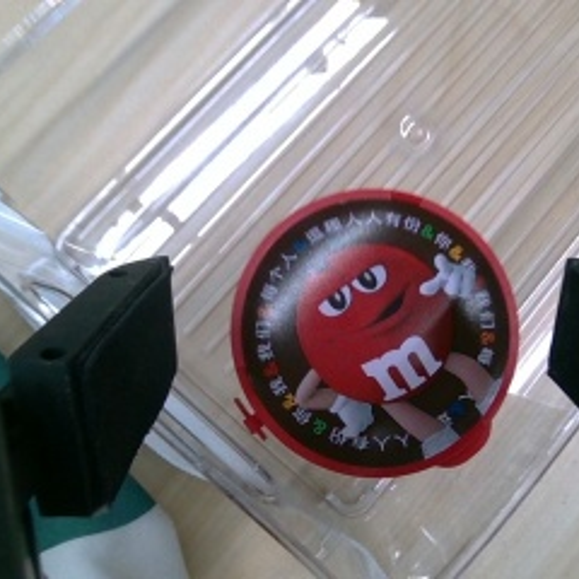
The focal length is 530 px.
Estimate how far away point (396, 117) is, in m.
0.21
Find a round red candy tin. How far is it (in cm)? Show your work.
Pixel: (375, 307)
Opposite edges: (232, 334), (517, 334)
Span in the image = 517 - 232 = 285 px
Real span ≈ 6.0 cm
Depth = focal length * real span / span in the image = 530 * 6.0 / 285 = 11.2 cm
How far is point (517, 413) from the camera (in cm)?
19.6
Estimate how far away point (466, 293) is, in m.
0.12
